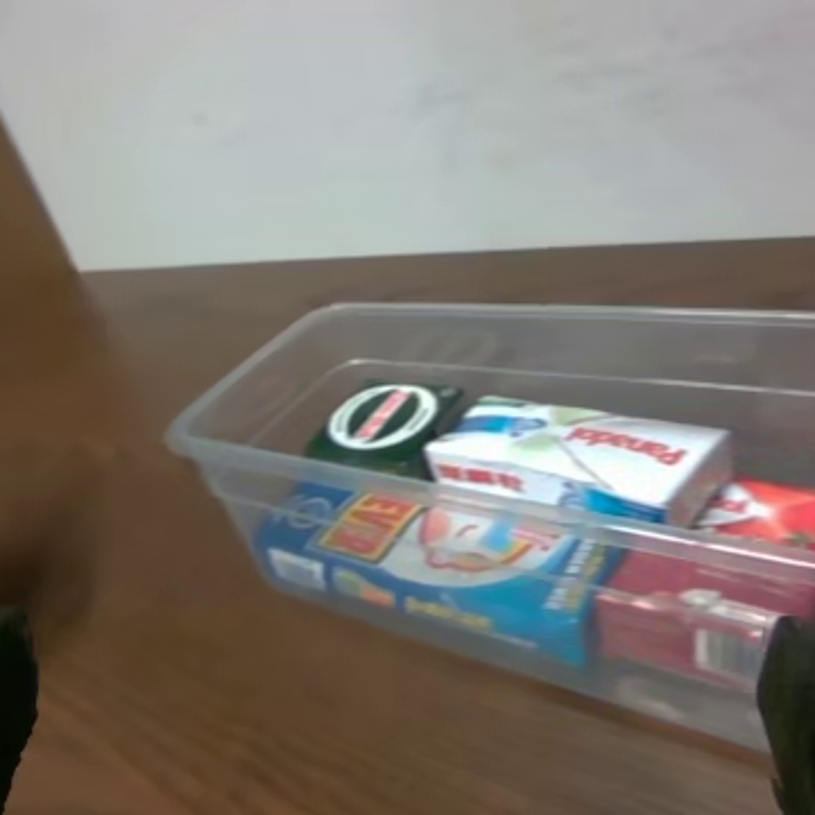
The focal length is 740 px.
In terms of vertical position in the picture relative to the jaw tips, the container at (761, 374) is further up.
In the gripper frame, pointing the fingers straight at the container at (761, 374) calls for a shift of 14.3 cm to the right and 3.8 cm down.
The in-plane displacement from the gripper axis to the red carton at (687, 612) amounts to 8.8 cm to the right and 7.9 cm down.
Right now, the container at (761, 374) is 24.7 cm from the gripper tips.
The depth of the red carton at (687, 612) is 22.3 cm.
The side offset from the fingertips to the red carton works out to 8.8 cm to the right.
